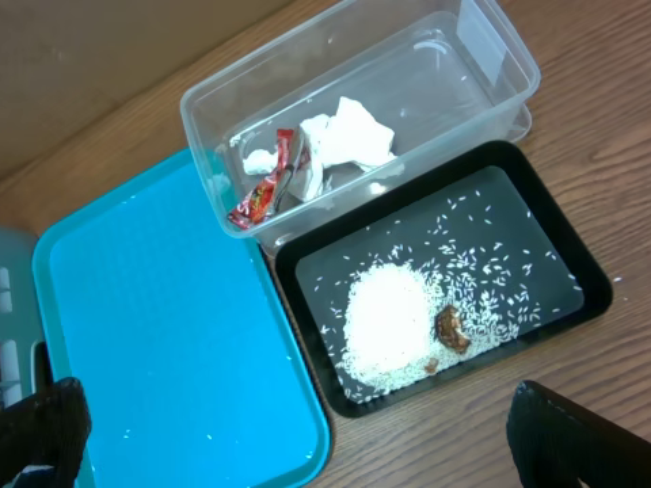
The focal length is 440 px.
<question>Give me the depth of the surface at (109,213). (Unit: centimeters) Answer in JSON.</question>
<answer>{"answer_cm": 57.5}</answer>
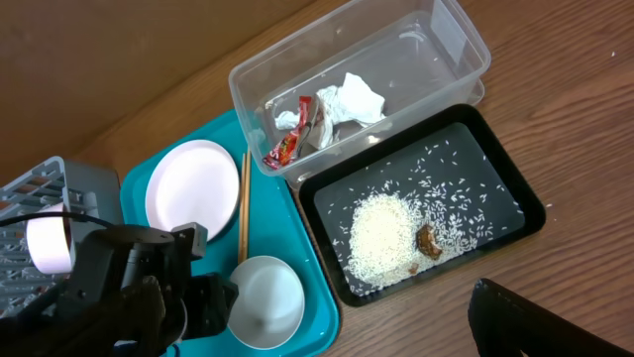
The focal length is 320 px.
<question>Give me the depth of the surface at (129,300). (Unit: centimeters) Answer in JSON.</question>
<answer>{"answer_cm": 7.9}</answer>
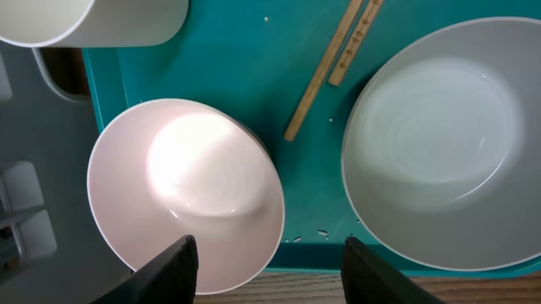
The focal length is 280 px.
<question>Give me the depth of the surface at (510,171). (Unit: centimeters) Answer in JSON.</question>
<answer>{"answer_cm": 16.0}</answer>
